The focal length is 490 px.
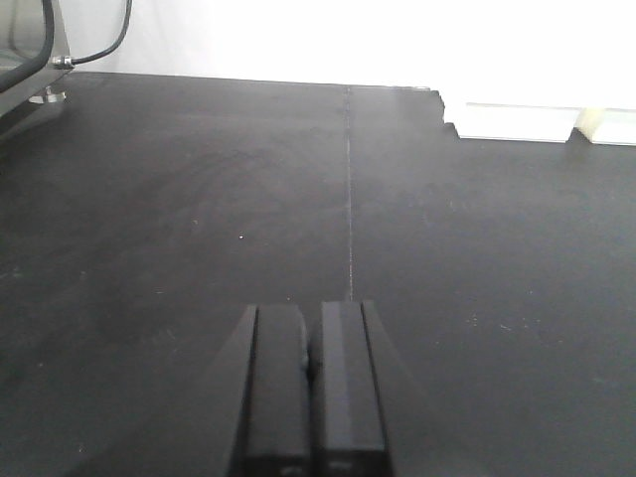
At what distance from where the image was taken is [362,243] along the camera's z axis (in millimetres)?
406

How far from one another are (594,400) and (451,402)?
84mm

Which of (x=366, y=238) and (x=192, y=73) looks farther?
(x=192, y=73)

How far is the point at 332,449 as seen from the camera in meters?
0.07

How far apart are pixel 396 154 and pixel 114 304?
0.34 m

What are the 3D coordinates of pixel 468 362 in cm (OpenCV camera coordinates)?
(9.9, 9.0, 30.6)

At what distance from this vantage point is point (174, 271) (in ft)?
1.21

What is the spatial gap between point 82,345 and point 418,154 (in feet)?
1.30

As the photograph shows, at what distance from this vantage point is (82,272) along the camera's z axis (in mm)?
365

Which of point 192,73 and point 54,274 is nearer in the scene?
point 54,274

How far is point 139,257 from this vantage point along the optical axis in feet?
1.25

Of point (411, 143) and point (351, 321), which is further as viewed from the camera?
point (411, 143)

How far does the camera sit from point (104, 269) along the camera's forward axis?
1.208ft

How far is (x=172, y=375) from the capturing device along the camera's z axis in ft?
0.95

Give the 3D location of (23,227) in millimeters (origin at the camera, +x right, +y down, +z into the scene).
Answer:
(-238, 9, 413)

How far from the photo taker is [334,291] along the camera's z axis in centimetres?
35.6

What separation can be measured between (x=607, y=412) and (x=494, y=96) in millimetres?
376

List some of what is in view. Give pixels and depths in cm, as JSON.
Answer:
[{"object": "bare black table", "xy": [199, 199], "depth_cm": 46.0}]
